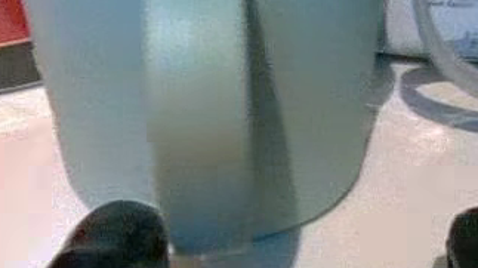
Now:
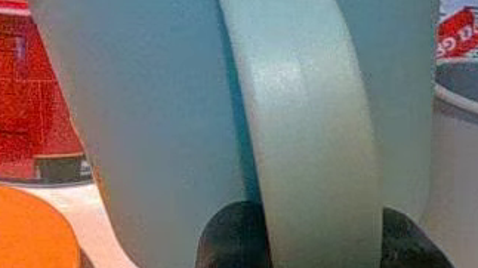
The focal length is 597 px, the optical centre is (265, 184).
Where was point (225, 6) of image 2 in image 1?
moved
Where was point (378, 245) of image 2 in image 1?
on the gripper
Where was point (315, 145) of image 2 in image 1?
moved
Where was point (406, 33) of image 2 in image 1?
moved
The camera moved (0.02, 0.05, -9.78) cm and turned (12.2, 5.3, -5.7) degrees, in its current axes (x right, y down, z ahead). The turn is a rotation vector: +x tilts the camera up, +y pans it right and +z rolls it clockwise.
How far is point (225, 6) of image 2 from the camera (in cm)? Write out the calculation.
In image 1: it moved, so can't triangulate
Estimated depth: about 7.7 cm
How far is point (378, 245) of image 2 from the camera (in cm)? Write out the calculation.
In image 1: it moves with the camera, so can't triangulate
Estimated depth: about 7.3 cm
